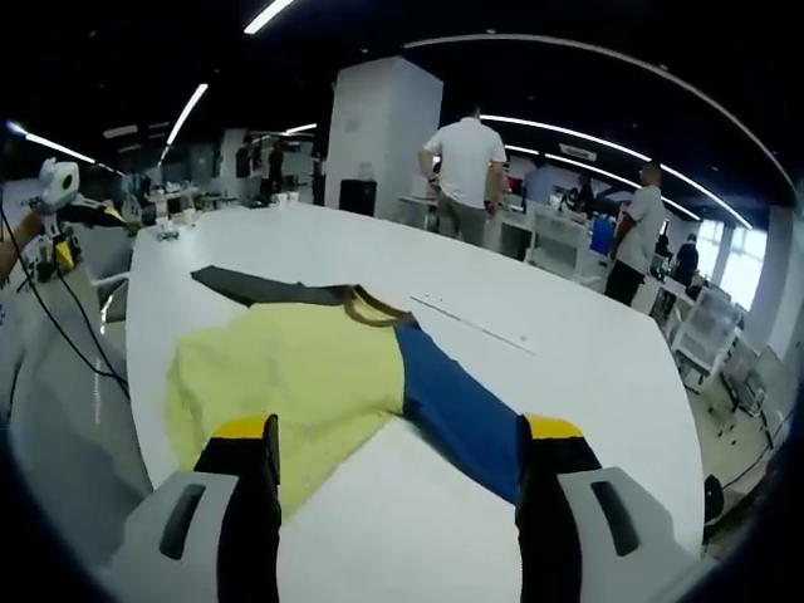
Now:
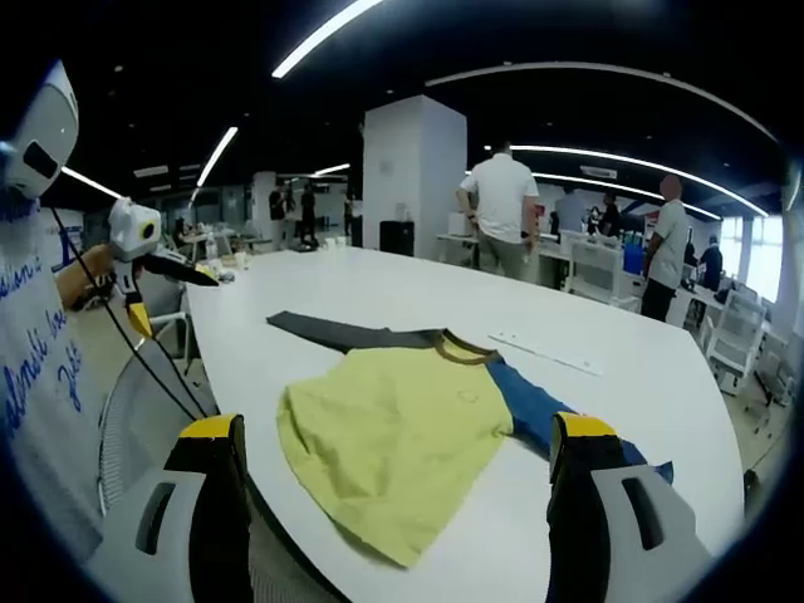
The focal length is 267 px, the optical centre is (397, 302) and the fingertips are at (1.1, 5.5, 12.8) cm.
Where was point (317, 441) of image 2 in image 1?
[189, 395]
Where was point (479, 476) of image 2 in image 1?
[351, 456]
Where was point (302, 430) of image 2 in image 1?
[181, 383]
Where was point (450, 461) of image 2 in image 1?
[322, 432]
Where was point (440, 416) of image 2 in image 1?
[322, 381]
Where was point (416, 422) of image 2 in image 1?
[296, 385]
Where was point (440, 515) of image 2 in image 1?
[300, 489]
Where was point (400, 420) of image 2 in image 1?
[278, 380]
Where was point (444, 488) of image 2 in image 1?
[307, 461]
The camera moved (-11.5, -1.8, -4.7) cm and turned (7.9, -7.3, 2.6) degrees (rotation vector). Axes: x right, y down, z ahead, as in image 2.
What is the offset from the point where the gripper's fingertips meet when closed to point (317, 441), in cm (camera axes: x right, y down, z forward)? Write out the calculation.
Same point in image 1: (189, 395)
Lens distortion: too large to triangulate
Estimated depth ≈ 30.0 cm
Right of the camera ≈ -10.5 cm
Down from the camera ≈ 18.1 cm
Offset = (right, down, depth) - fingertips = (-10.5, 18.1, 30.0) - (1.1, 5.5, 12.8) = (-11.6, 12.6, 17.2) cm
Would the fingertips close on that exact spot? no
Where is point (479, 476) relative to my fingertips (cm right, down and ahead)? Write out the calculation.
Same point in image 1: (351, 456)
Lens distortion: too large to triangulate
Estimated depth ≈ 26.2 cm
Right of the camera ≈ 9.9 cm
Down from the camera ≈ 21.2 cm
Offset = (right, down, depth) - fingertips = (9.9, 21.2, 26.2) - (1.1, 5.5, 12.8) = (8.8, 15.7, 13.4) cm
Would the fingertips close on that exact spot? no
